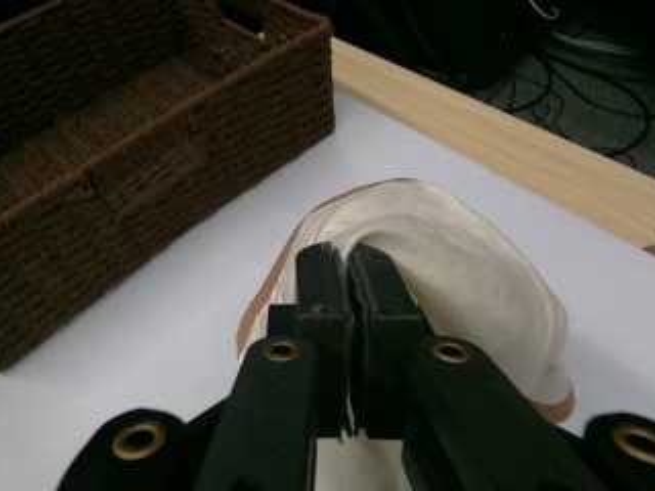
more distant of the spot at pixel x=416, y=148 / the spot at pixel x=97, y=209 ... The spot at pixel x=416, y=148.
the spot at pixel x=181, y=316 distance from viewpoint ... 357 millimeters.
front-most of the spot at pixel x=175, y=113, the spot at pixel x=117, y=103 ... The spot at pixel x=175, y=113.
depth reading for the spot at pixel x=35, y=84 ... 462 millimeters.
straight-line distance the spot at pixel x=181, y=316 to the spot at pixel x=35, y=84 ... 326 millimeters.
